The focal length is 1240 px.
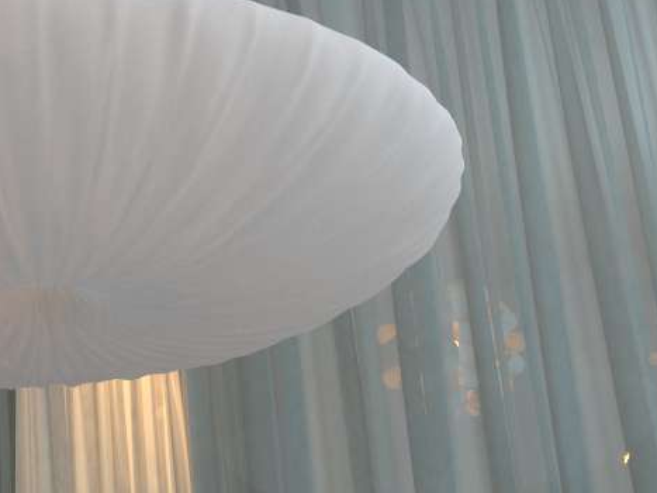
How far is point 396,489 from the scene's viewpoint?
2.97 metres

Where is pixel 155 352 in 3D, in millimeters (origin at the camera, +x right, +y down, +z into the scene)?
(-324, 199, 2313)

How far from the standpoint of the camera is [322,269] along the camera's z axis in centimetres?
207

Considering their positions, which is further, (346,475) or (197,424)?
(197,424)

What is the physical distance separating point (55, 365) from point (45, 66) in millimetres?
931

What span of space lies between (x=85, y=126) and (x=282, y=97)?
26 cm

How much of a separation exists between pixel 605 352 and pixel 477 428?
35 centimetres

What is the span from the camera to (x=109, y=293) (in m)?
2.03

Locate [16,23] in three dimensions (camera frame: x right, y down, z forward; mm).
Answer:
(-367, -261, 1477)

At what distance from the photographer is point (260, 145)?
5.55 ft

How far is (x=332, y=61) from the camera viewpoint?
1.67 metres

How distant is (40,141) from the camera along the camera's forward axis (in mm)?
1576

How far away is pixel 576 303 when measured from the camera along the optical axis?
2938 millimetres

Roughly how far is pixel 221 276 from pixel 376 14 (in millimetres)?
1583

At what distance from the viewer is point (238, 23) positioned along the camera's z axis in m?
1.58

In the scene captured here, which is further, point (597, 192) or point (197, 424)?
point (197, 424)

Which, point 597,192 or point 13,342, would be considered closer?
point 13,342

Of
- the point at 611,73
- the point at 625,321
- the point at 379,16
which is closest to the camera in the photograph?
the point at 625,321

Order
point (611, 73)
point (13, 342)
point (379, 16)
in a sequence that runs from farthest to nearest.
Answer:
point (379, 16), point (611, 73), point (13, 342)

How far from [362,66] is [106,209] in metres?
0.40

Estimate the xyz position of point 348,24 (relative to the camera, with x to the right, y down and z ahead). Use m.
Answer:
(0.05, -0.59, 3.40)

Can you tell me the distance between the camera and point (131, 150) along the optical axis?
1623mm

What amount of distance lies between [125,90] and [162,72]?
0.17 feet
